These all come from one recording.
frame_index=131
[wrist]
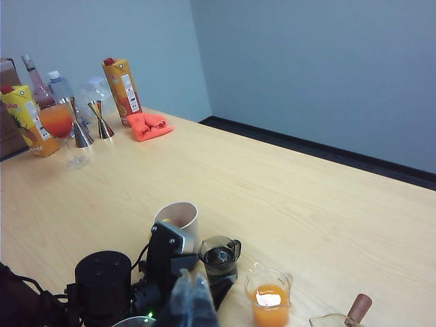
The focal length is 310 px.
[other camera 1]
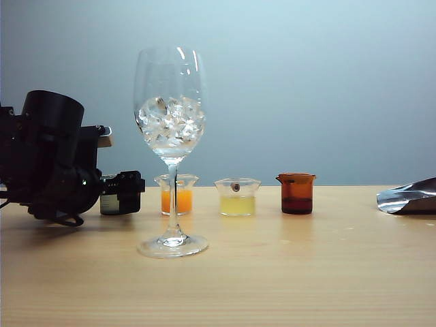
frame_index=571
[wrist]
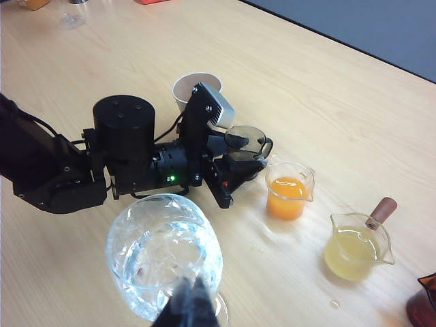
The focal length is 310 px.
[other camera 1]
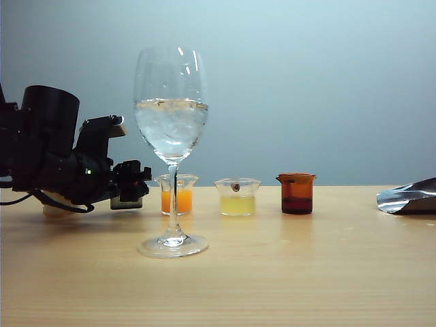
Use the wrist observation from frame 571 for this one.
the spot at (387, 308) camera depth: 34.2cm
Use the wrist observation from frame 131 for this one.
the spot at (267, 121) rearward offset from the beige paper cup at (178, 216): 181.3cm
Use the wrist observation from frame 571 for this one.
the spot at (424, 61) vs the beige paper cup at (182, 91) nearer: The beige paper cup at (182, 91)
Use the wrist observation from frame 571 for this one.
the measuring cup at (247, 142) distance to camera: 43.6cm
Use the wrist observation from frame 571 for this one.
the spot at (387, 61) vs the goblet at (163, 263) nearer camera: The goblet at (163, 263)
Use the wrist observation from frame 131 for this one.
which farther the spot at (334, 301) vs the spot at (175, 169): The spot at (175, 169)
